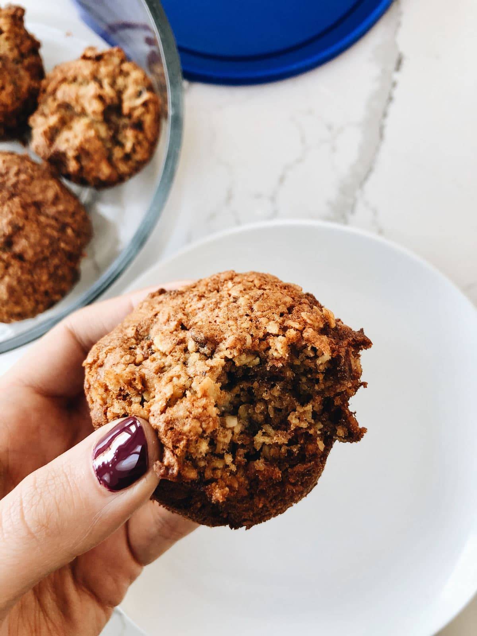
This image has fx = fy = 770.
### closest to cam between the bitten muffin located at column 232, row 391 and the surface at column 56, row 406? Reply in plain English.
Between the bitten muffin located at column 232, row 391 and the surface at column 56, row 406, the lens is nearest to the bitten muffin located at column 232, row 391.

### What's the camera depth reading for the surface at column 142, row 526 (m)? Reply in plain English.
The range from the camera to the surface at column 142, row 526 is 0.24 m.

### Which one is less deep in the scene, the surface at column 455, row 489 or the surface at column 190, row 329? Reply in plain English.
Between the surface at column 455, row 489 and the surface at column 190, row 329, the lens is nearest to the surface at column 190, row 329.

